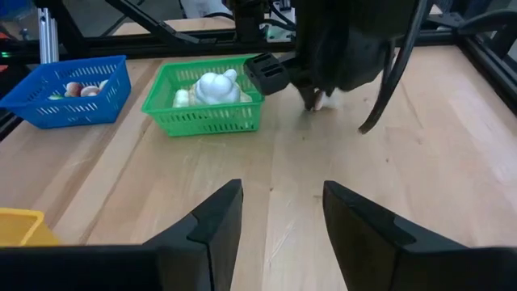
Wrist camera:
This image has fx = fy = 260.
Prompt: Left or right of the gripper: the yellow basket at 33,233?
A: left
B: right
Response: A

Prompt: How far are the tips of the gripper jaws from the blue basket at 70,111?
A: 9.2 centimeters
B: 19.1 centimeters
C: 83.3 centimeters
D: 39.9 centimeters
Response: D

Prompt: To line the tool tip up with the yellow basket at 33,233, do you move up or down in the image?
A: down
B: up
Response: A

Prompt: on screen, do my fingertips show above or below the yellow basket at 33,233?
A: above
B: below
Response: A

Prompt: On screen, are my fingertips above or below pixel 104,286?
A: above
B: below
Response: A

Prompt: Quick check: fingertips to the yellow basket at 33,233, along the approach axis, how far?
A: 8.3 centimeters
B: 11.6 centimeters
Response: A

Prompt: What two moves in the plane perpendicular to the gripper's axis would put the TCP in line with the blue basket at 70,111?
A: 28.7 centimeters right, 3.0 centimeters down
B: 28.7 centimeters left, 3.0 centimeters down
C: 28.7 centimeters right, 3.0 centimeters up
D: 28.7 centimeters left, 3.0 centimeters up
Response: B

